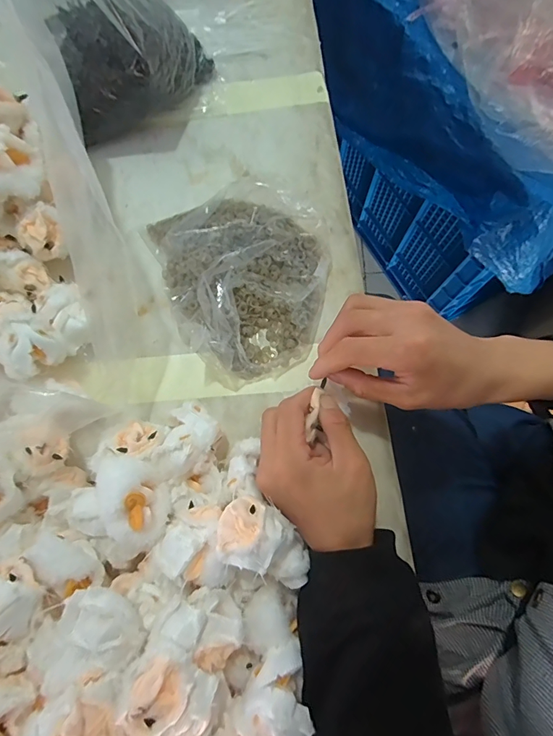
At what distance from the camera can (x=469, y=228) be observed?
0.734m

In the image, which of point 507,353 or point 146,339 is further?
point 146,339

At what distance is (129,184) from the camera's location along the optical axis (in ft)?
1.445

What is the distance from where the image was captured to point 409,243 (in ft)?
3.293

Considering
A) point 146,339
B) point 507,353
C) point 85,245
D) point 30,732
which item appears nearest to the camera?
point 30,732

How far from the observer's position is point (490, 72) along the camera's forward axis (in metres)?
0.627

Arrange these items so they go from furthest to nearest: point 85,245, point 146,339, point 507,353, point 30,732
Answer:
1. point 146,339
2. point 85,245
3. point 507,353
4. point 30,732

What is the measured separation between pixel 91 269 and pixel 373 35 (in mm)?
752

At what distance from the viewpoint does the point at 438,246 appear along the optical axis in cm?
92.4

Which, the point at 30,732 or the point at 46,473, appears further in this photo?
the point at 46,473

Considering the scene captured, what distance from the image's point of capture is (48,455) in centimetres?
32.1

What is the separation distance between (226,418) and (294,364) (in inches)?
3.13

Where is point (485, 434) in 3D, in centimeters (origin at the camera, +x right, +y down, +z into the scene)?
(24.6, 7.8, 48.6)

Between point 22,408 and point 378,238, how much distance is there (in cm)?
99.0

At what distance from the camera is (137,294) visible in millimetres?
409

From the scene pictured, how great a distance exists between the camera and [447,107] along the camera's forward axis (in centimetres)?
68.9

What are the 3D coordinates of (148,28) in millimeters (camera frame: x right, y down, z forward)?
(-117, -310, 377)

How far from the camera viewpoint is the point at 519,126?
626 millimetres

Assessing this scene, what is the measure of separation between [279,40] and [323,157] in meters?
0.167

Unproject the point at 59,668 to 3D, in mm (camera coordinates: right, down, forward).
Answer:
(-137, 190, 261)

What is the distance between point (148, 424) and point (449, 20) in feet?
2.606

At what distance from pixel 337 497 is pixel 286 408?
2.87 inches

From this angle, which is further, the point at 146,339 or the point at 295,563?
the point at 146,339
